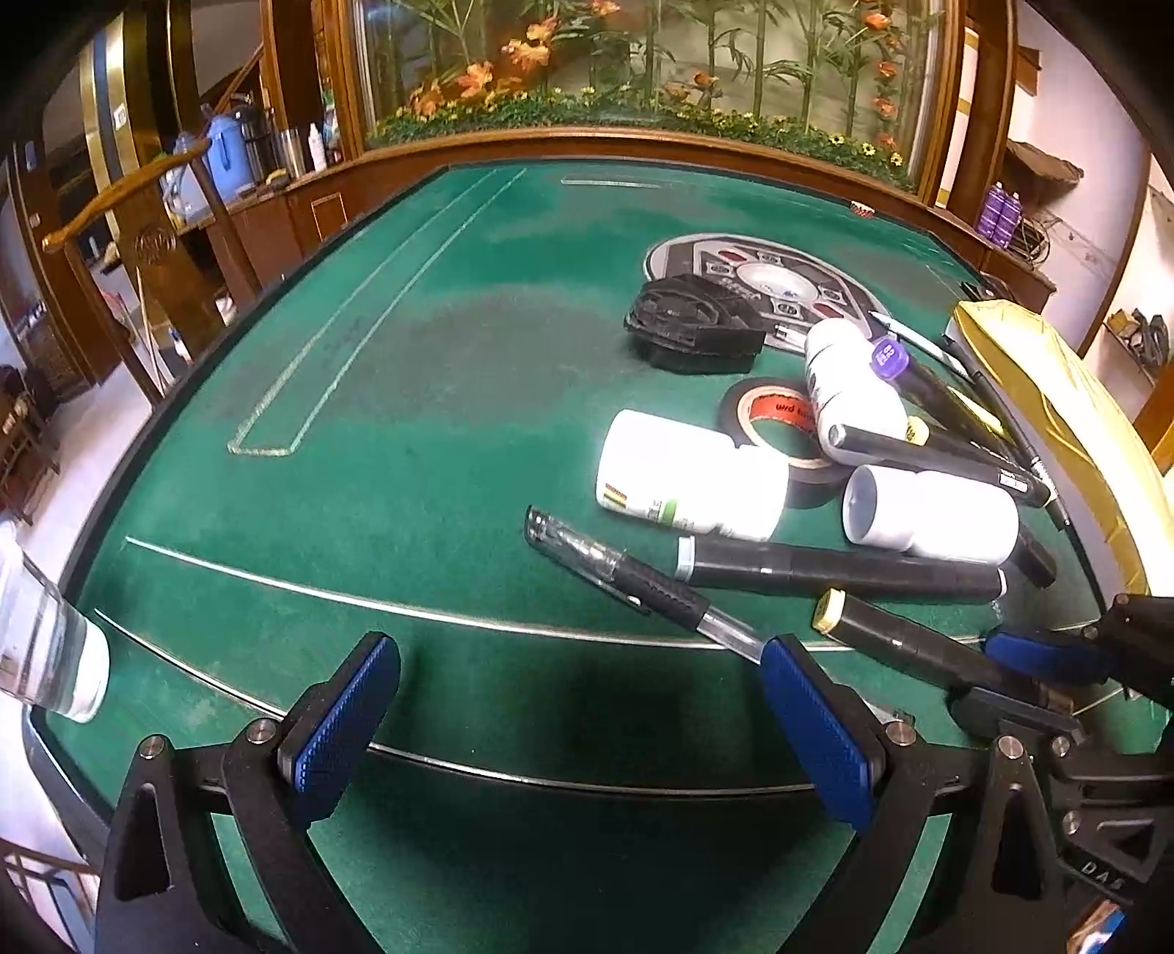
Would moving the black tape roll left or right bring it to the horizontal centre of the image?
left
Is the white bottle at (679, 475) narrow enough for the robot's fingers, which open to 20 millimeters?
no
